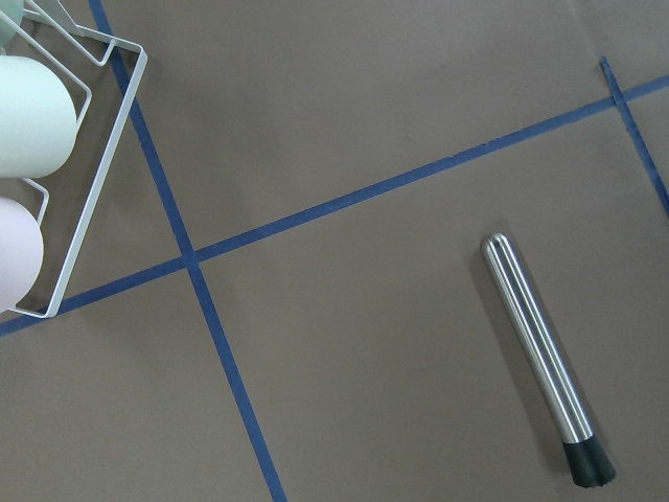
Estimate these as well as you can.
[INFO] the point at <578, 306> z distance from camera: 41.4 cm.
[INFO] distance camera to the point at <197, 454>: 37.8 cm.
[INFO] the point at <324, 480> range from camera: 38.3 cm.
